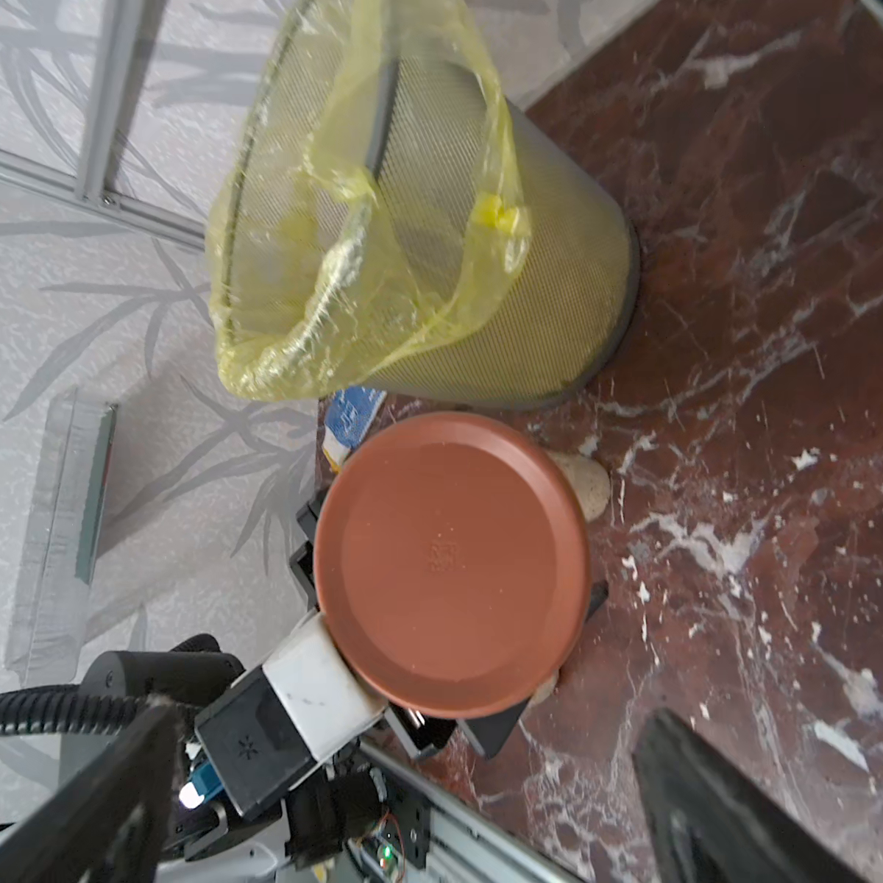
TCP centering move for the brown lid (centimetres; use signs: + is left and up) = -1.3, 0.3
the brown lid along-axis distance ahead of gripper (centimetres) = 5.5
